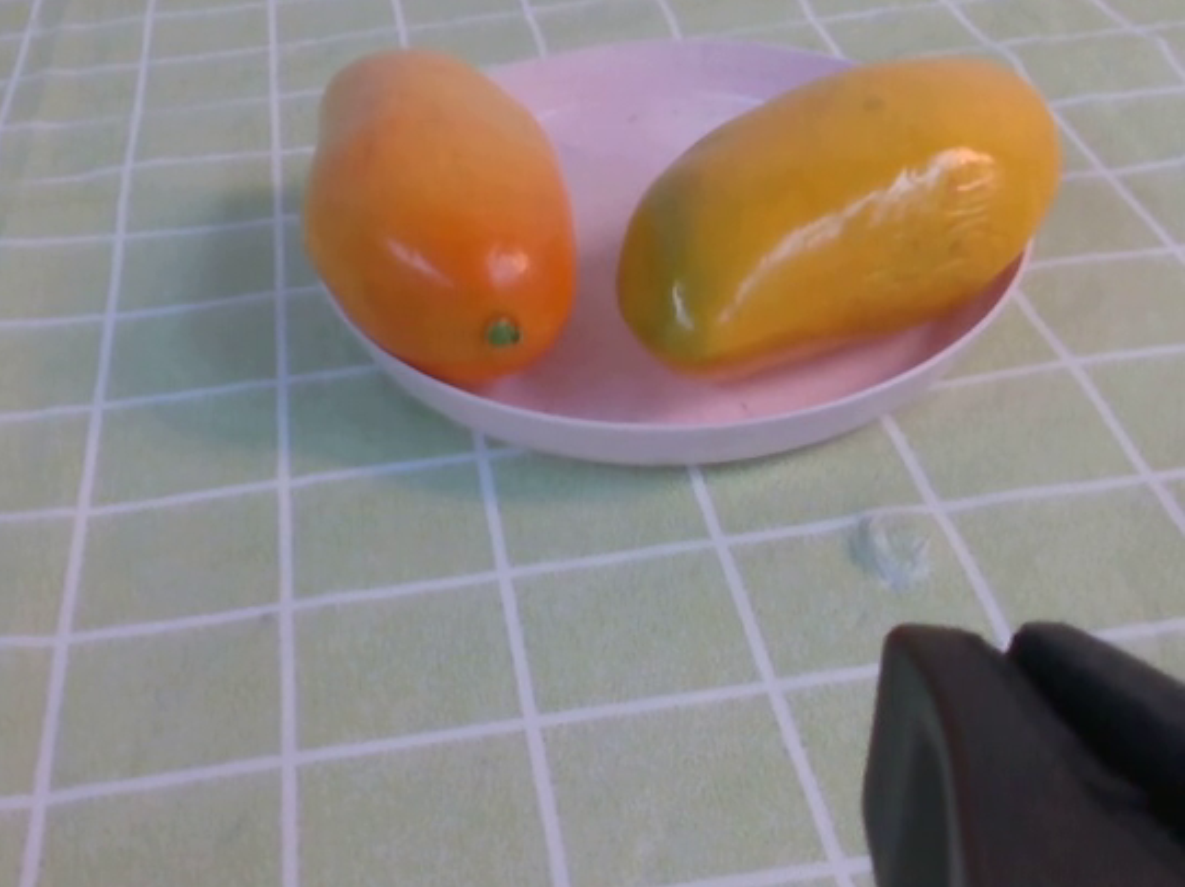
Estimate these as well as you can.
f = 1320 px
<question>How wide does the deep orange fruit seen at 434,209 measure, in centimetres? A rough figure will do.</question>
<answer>About 6 centimetres.</answer>
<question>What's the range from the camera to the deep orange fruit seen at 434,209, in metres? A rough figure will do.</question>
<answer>Its depth is about 0.29 metres.</answer>
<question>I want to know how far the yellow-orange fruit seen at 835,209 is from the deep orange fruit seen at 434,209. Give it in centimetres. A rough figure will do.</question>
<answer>It comes to 9 centimetres.</answer>
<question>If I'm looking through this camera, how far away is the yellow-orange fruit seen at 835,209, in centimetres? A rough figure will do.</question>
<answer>It's about 28 centimetres away.</answer>
